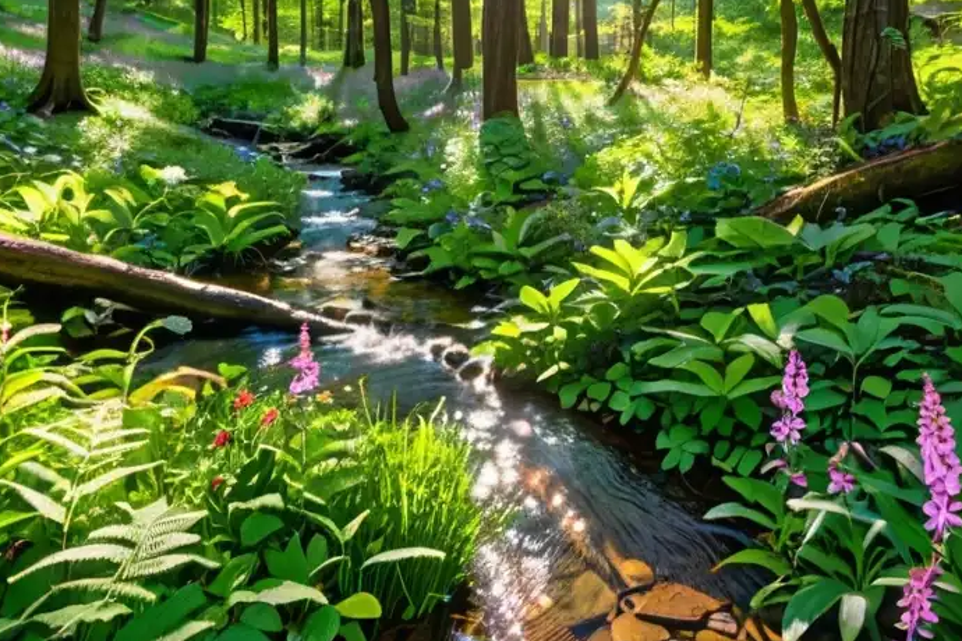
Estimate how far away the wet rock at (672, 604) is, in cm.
237.5
